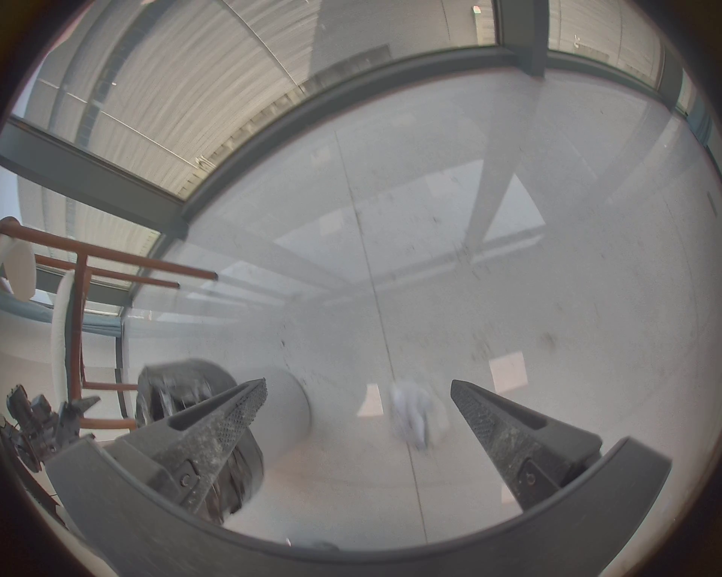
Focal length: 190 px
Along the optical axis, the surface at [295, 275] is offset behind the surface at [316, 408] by 69 millimeters.
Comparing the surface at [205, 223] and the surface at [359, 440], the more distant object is the surface at [205, 223].
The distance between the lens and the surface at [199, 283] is 545 millimeters.
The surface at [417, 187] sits 329 millimeters from the camera.
